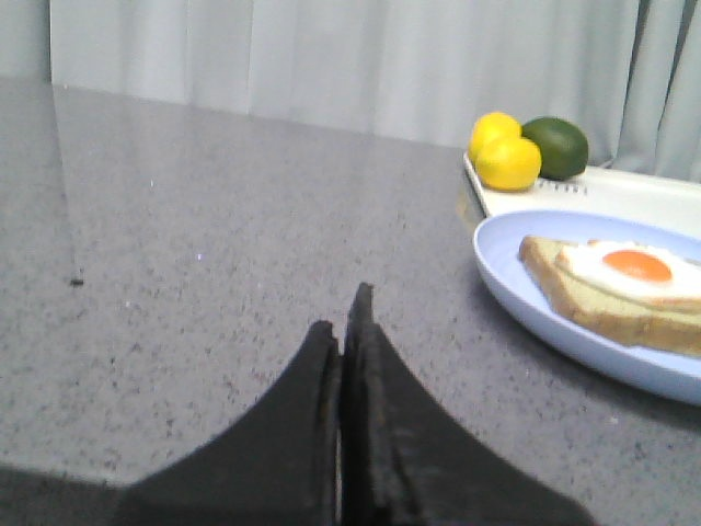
Q1. Please tell me the depth of the surface at (x=555, y=442) as seen from the camera.
A1. about 0.233 m

Q2. Which of these is closer to the viewer: the surface at (x=644, y=398) or the surface at (x=342, y=230)?
A2. the surface at (x=644, y=398)

Q3. The surface at (x=283, y=425) vs the surface at (x=588, y=114), which is nearer the lens?
A3. the surface at (x=283, y=425)

